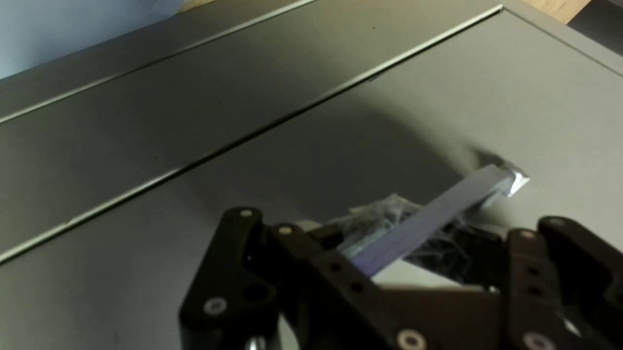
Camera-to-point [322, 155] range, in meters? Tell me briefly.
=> Around 0.185 metres.
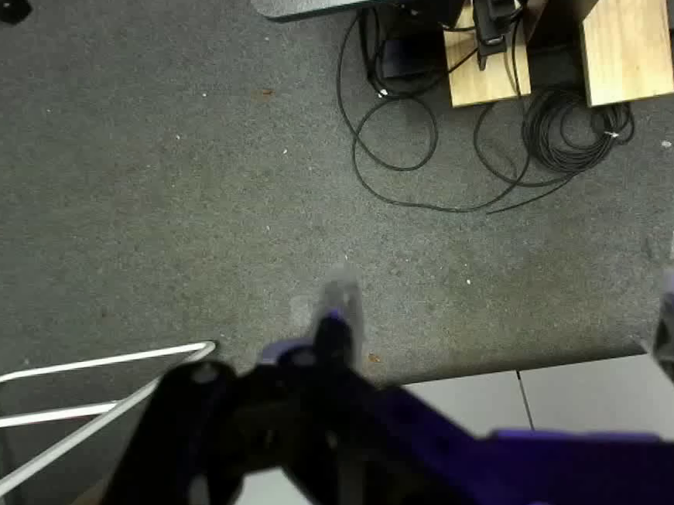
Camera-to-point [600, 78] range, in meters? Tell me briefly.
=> Around 1.003 metres.
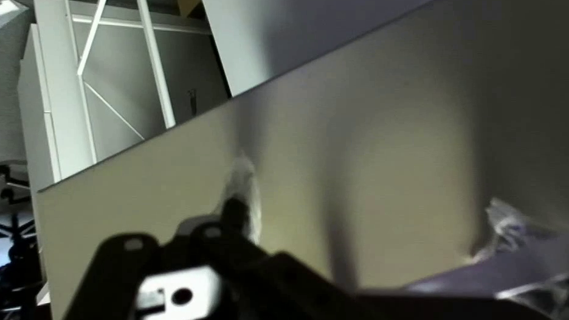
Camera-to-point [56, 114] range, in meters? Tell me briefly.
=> Around 1.444 metres.
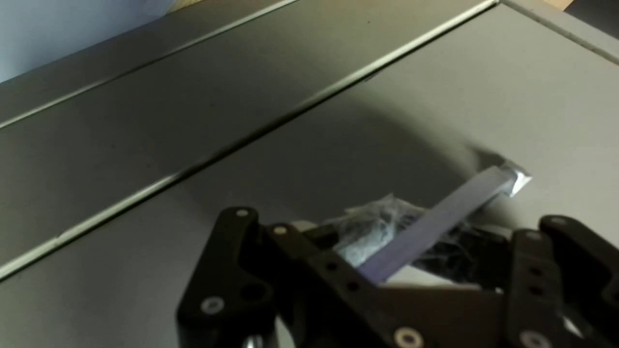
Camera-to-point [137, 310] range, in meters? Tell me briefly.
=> Around 0.143 metres.
